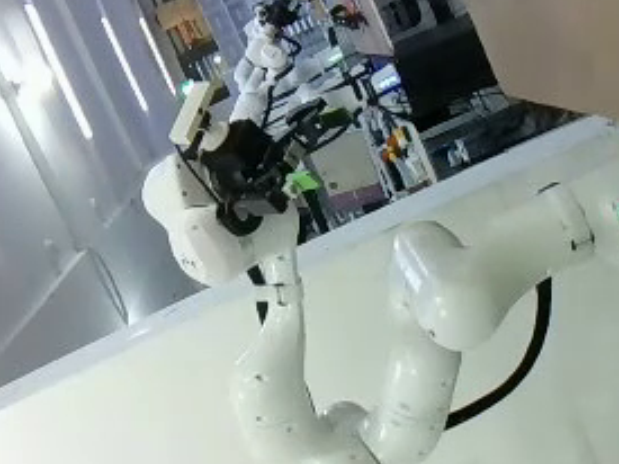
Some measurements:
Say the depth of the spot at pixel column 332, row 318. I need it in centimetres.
Approx. 130.6 cm.
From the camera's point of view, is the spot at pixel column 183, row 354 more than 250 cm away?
No.
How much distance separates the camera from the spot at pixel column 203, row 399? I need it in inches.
Approx. 53.6 in.
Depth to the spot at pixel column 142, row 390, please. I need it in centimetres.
Approx. 137.2 cm.
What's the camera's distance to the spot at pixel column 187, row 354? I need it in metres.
Approx. 1.355 m.
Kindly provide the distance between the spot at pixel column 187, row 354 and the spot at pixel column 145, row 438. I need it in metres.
Approx. 0.176 m.
